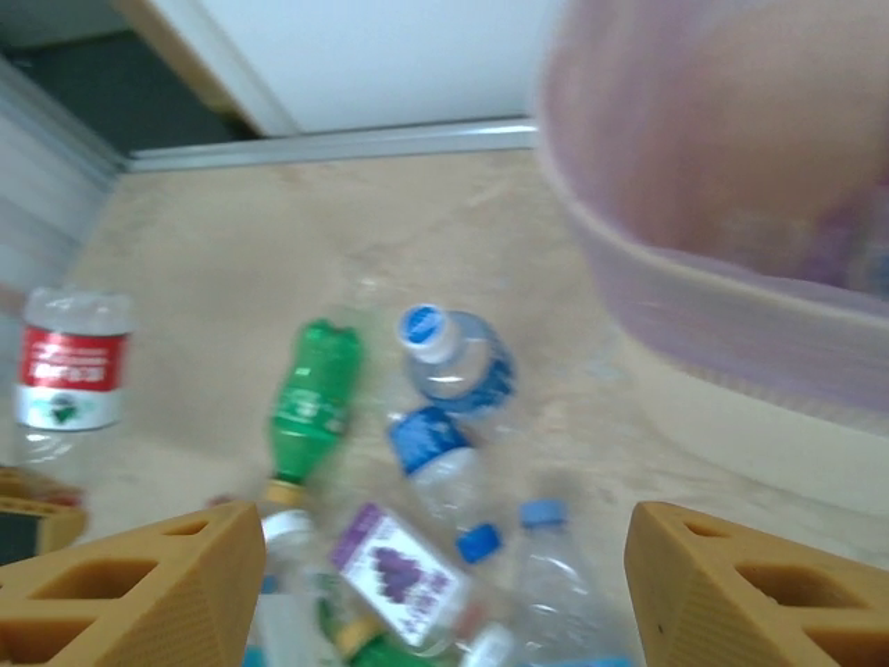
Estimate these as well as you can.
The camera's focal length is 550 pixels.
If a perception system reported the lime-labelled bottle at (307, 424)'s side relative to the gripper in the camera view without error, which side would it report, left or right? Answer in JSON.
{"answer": "left"}
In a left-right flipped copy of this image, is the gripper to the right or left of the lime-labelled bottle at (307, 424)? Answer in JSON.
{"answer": "left"}
